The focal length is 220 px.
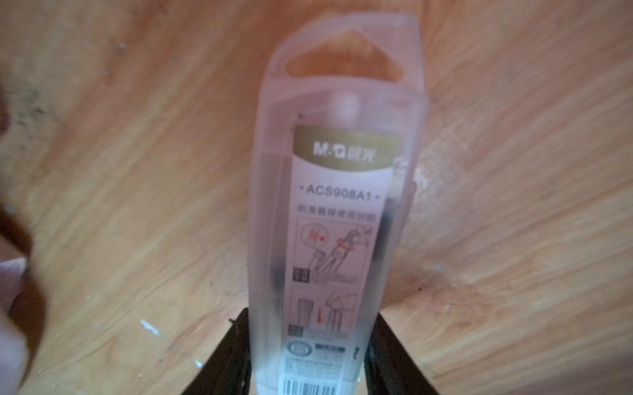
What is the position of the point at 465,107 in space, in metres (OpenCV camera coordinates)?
(0.048, -0.024, 0.067)

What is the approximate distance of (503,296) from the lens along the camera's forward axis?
0.089 meters

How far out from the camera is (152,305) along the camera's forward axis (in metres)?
0.114

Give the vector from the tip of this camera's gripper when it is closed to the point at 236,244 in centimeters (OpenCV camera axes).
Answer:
(-3.0, -2.9, 0.0)

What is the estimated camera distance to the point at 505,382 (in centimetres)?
10.6

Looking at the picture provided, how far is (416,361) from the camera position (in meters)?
0.064

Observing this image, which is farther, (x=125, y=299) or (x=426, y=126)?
(x=125, y=299)

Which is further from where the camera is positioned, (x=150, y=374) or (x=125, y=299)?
(x=150, y=374)

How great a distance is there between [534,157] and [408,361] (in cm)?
7.1

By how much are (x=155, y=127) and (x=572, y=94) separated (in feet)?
0.434

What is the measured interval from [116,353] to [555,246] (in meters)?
0.224

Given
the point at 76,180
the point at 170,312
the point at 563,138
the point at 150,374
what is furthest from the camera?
the point at 150,374

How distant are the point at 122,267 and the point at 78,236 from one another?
2.3 cm

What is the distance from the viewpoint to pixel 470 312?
0.305 feet

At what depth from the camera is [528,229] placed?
0.258 feet

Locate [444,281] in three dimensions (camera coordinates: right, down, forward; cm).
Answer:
(5.4, 3.4, 8.9)

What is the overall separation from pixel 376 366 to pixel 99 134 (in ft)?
0.418

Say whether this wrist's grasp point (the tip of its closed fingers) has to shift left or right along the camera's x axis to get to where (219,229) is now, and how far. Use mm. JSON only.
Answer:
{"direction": "left", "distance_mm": 36}

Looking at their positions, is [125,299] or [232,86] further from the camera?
[125,299]

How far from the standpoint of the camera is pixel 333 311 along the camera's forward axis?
0.069 m

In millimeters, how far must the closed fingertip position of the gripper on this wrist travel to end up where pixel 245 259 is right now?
35

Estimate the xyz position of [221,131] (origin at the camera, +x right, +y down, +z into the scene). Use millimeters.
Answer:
(-31, -20, 78)

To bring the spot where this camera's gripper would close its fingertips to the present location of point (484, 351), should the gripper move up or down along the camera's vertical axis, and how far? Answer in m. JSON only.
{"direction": "down", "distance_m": 0.018}

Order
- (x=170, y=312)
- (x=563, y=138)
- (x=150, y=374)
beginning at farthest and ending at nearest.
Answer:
1. (x=150, y=374)
2. (x=170, y=312)
3. (x=563, y=138)

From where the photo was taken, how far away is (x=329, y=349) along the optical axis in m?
0.074

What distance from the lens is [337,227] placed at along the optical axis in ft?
0.201

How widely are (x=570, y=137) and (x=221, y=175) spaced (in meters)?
0.115
